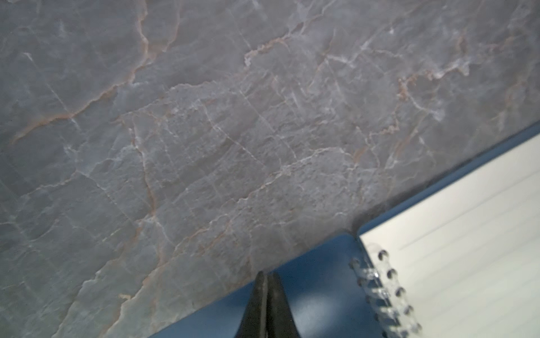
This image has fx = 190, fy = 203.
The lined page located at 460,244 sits 10.0 cm from the gripper's fingertips.
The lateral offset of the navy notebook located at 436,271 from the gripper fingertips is 8.7 cm right.
